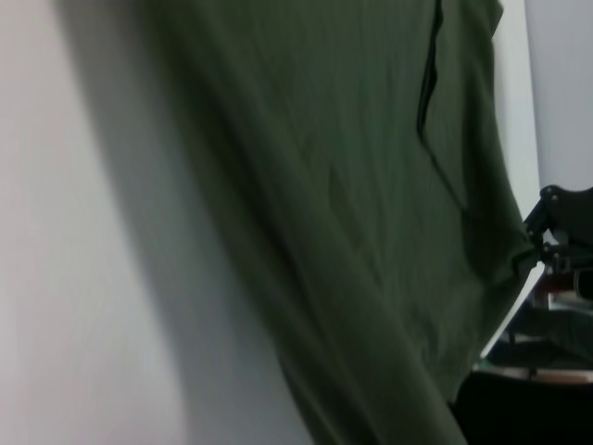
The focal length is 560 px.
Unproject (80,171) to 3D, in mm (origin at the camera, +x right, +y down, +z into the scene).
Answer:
(-81, -21, 219)

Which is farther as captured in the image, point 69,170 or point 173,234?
point 173,234

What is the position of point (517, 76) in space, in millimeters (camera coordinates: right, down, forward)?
(292, -193, 733)

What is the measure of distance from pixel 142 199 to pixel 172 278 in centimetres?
3.9

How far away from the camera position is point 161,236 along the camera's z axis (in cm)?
25.3

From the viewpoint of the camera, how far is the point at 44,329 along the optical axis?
205mm

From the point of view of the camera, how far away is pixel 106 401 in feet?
0.743

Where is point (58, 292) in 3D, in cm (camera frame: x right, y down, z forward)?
(-8.6, 2.5, 21.1)

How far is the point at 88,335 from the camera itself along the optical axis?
220 millimetres

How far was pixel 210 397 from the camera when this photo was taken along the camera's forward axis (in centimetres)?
27.7

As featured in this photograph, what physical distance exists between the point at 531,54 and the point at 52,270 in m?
0.795

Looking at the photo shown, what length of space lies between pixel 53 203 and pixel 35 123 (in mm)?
29

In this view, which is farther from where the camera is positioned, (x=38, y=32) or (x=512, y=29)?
(x=512, y=29)

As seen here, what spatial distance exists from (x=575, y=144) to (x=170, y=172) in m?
0.729

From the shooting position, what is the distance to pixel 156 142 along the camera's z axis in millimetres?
252

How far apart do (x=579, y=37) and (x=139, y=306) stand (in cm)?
77.3

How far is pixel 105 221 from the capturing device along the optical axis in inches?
8.97

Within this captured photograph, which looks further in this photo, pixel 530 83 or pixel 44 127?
pixel 530 83

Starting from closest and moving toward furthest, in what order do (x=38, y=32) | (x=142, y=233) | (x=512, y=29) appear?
(x=38, y=32)
(x=142, y=233)
(x=512, y=29)

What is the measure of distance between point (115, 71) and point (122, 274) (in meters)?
0.084

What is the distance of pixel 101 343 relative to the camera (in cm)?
22.5

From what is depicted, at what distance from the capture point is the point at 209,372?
27.6 centimetres

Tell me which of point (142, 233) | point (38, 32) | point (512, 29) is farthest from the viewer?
point (512, 29)
